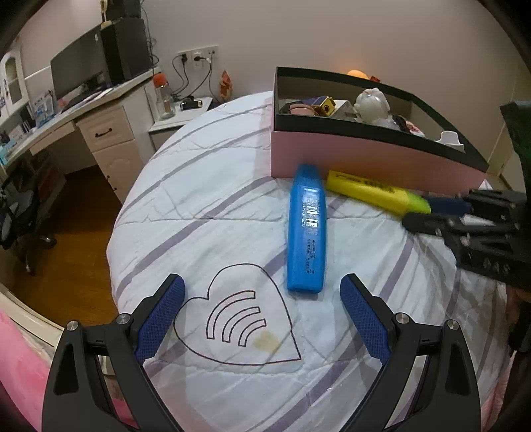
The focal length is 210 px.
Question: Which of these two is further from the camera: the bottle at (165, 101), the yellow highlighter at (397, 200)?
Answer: the bottle

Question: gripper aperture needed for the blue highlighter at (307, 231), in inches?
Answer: 0.9 inches

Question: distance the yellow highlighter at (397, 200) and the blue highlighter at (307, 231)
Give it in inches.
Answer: 3.5 inches

